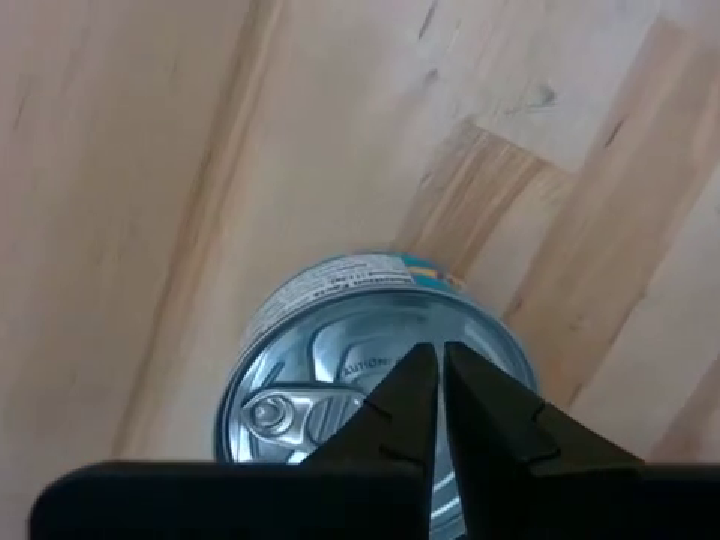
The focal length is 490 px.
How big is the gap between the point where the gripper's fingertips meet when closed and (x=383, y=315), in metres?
0.019

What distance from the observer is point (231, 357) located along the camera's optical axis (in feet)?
0.490

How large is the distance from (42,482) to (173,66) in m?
0.132

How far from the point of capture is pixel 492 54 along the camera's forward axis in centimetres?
12.8

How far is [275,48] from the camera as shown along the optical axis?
123 mm

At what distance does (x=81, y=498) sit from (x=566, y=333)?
0.152 metres

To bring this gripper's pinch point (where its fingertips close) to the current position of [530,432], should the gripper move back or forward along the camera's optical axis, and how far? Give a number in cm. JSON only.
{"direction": "back", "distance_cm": 4.5}

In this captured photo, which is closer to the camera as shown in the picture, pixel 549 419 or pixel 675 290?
pixel 549 419

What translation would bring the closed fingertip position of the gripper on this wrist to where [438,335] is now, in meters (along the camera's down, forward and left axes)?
(-0.004, 0.013, -0.001)

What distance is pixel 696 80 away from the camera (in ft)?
0.443

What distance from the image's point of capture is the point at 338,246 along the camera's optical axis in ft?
0.464

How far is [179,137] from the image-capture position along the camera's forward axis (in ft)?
0.420

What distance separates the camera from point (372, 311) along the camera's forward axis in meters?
0.118

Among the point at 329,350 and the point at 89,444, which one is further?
the point at 89,444

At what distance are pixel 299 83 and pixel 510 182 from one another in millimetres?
65

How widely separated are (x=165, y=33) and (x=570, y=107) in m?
0.108

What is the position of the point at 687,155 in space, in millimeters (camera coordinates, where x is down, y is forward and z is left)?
(-36, 142, -102)

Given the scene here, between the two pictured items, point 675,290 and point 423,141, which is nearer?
point 423,141

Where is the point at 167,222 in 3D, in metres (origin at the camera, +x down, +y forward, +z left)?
(-0.013, 0.135, 0.051)

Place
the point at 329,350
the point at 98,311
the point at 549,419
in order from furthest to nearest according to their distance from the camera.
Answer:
the point at 98,311
the point at 329,350
the point at 549,419

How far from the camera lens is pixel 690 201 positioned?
148 mm

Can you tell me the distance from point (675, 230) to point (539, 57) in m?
0.073

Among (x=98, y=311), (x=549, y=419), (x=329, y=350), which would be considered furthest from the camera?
(x=98, y=311)

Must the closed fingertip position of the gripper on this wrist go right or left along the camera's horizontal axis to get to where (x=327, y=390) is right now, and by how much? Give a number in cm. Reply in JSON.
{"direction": "left", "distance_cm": 2.6}

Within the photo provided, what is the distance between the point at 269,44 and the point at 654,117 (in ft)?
0.366

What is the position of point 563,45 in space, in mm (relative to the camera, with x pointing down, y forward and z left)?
(-61, 129, -56)

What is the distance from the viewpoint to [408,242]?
143 millimetres
